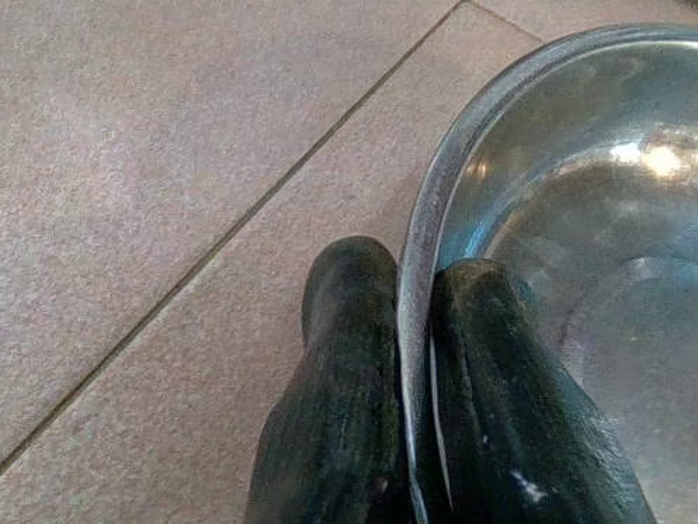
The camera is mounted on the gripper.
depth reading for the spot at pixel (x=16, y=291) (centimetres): 11.7
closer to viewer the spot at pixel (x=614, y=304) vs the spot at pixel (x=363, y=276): spot at pixel (x=363, y=276)
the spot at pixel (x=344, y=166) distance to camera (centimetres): 15.5
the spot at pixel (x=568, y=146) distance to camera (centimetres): 13.4
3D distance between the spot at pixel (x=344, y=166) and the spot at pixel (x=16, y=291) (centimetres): 8.4
